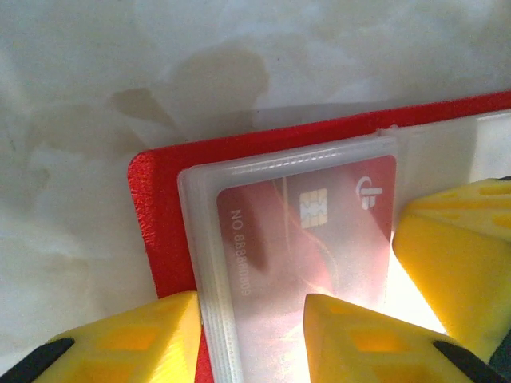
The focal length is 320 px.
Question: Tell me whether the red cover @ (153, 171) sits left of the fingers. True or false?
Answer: true

